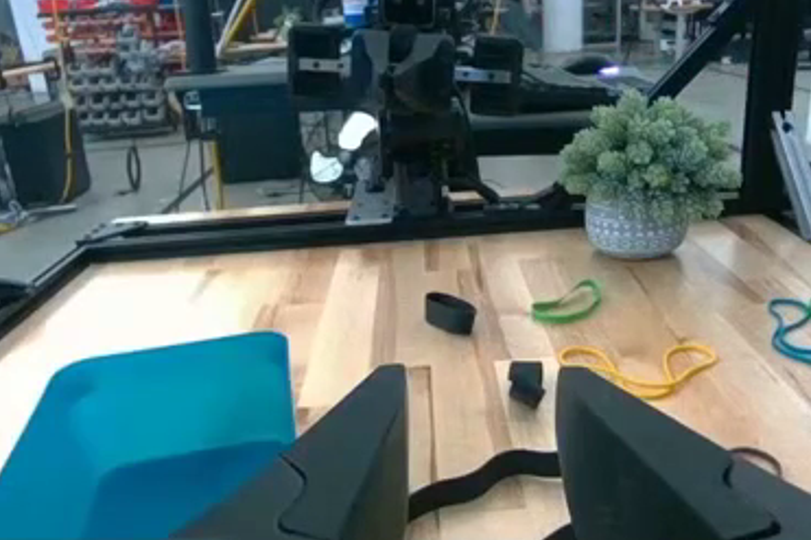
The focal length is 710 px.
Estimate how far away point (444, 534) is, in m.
0.287
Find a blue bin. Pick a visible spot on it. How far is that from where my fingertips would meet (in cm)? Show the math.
Where the fingertips would meet: at (485, 397), depth: about 11.0 cm
Blue bin: at (162, 423), depth: about 35.3 cm
Forward = object depth - fingertip depth = 35.3 - 11.0 = 24.3 cm
Right of the fingertips: about -13.8 cm
Down from the fingertips: about 5.5 cm
Total distance = sqrt(forward^2 + right^2 + down^2) = sqrt(24.3^2 + (-13.8)^2 + 5.5^2) = 28.5 cm
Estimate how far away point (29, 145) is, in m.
3.256
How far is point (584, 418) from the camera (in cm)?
9.1
